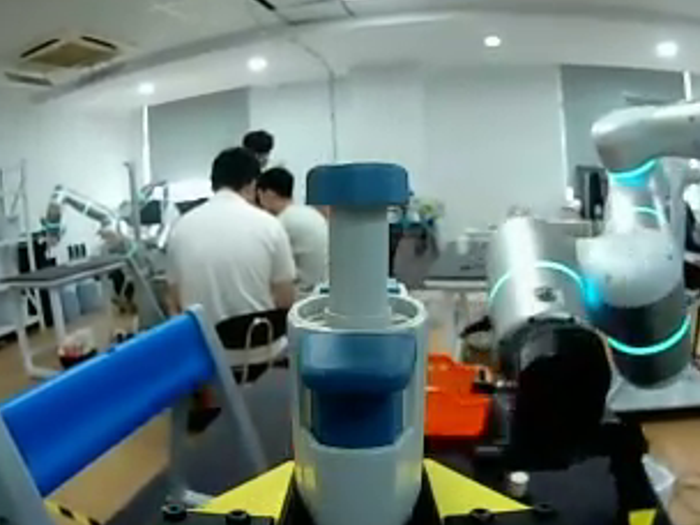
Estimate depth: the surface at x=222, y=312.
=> approx. 5.8 ft
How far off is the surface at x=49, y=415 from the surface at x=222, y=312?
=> approx. 4.9 ft
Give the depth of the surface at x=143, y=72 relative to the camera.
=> approx. 13.9 ft
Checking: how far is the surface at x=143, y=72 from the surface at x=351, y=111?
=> approx. 8.0 ft
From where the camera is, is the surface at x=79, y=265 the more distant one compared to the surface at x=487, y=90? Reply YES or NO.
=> NO
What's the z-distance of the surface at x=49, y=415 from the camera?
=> approx. 0.9 ft
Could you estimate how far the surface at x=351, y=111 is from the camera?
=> approx. 18.3 ft
